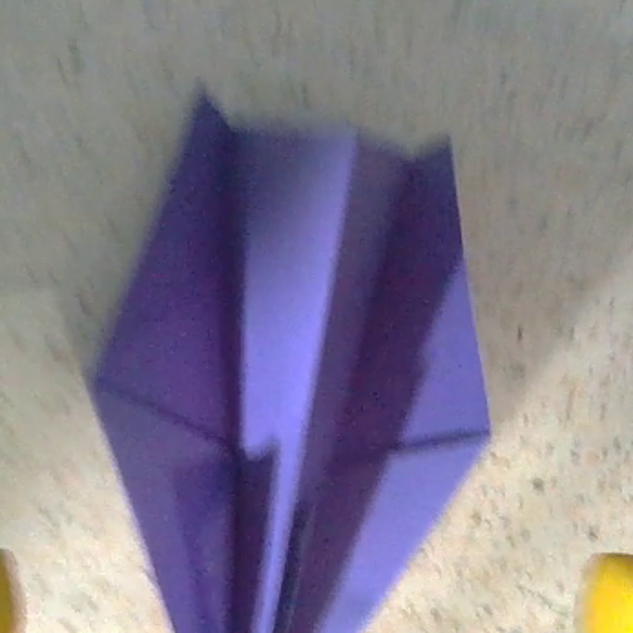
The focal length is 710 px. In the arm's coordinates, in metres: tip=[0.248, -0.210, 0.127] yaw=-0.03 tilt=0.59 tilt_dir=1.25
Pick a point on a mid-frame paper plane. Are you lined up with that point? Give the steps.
Mid-frame paper plane: pixel (287, 497)
Where the gripper would land: (226, 489)
Error right in the image ≈ 0.015 m
Error up in the image ≈ -0.001 m
Image right, in the arm's axes = (cos(yaw), sin(yaw)) = (cos(-0.03), sin(-0.03)) = (1.000, -0.030)
Image up, in the arm's axes = (-sin(yaw), cos(yaw)) = (0.030, 1.000)
Move = error right · image right + error up · image up = 0.015 · (1.000, -0.030) + (-0.001) · (0.030, 1.000) = (0.015, -0.001) m
Target = tip + move = (0.248, -0.210) + (0.015, -0.001) = (0.263, -0.211) m
Length of the move = √(0.015² + (-0.001)²) = 0.015 m
Lined up (within 0.02 m)? 0.015 < 0.02, so yes
